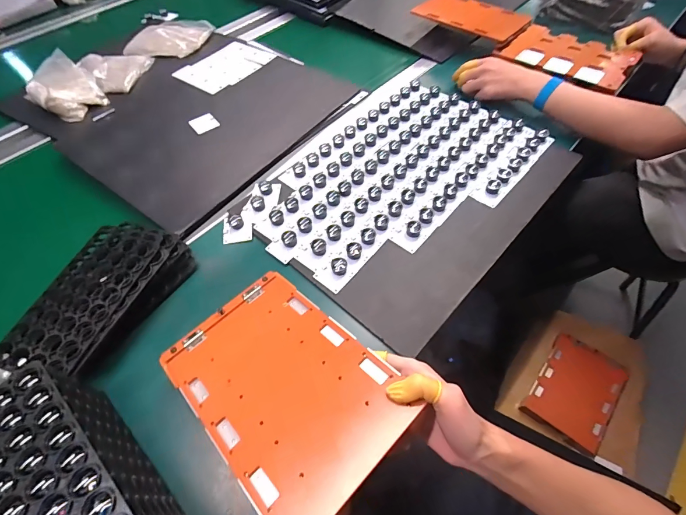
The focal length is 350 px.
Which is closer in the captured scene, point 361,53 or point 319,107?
point 319,107

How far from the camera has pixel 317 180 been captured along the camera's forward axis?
0.573 metres

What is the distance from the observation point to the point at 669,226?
0.708 m

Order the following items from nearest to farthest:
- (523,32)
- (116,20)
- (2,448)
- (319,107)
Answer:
1. (2,448)
2. (319,107)
3. (523,32)
4. (116,20)

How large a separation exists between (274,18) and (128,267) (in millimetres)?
843

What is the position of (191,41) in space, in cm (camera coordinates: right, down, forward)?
(-36.4, -51.6, 83.9)

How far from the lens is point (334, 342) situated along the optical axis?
362 millimetres

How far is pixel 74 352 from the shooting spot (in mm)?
373

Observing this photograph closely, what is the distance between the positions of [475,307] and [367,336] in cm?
69.6

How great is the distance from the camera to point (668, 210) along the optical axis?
2.265 feet

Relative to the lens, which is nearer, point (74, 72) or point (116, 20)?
point (74, 72)

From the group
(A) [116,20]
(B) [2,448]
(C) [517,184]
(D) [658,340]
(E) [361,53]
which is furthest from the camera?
(A) [116,20]

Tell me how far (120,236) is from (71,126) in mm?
388

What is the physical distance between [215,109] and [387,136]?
0.343m

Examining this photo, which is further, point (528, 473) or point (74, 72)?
point (74, 72)

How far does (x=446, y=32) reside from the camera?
88.4 centimetres

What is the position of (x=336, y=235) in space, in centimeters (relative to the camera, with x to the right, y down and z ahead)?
(-1.0, -3.2, 51.0)

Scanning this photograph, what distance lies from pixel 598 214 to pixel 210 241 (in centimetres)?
83.2

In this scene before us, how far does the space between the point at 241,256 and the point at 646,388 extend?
1.267 m

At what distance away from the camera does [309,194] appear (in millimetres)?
558

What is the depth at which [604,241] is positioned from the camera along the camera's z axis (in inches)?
32.78

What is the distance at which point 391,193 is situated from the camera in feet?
1.845

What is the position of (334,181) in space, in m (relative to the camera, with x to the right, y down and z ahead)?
(-0.014, -0.126, 0.581)
